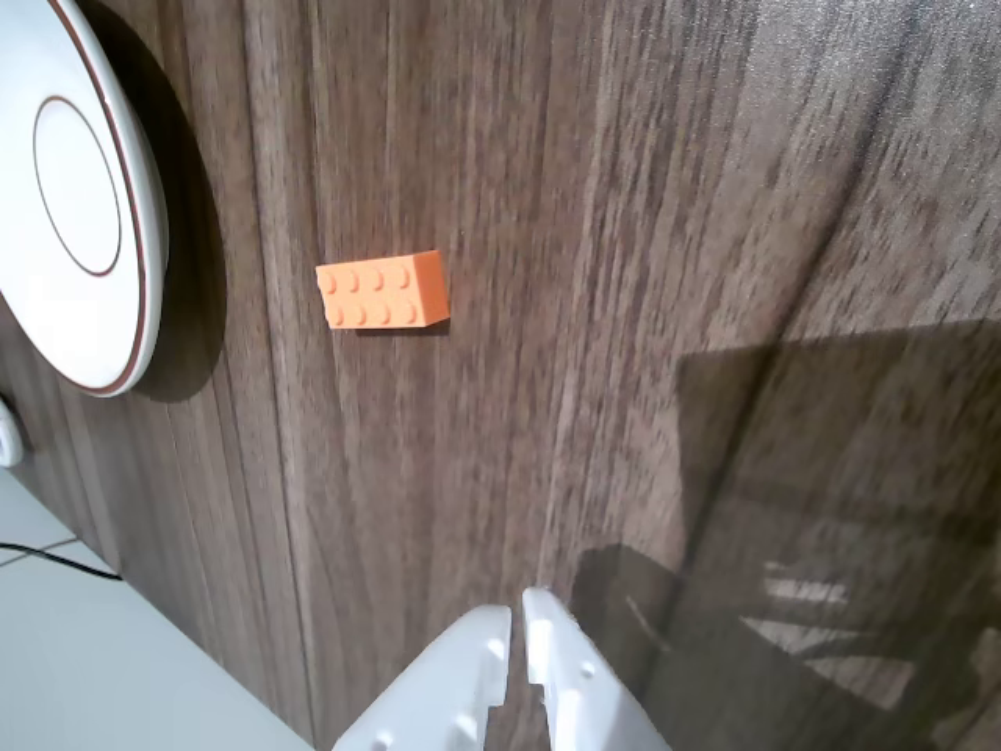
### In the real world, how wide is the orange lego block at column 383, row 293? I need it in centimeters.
1.7 centimeters

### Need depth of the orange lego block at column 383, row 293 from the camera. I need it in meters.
0.138 meters

